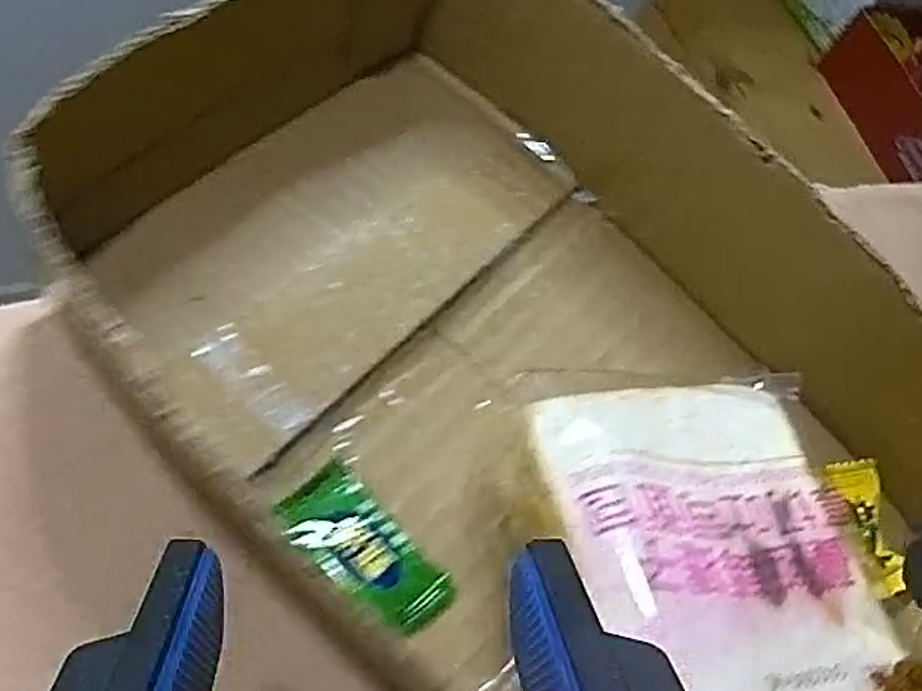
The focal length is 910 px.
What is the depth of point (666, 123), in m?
0.26
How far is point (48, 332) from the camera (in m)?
0.24
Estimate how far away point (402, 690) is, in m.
0.21
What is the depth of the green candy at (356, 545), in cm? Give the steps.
Real size: about 4.7 cm
Opposite edges: (302, 485), (428, 625)
Apparent size = sqrt((428 - 302)^2 + (625 - 485)^2) = 188 px
Depth = focal length * real size / apparent size = 910 * 4.7 / 188 = 22.8 cm
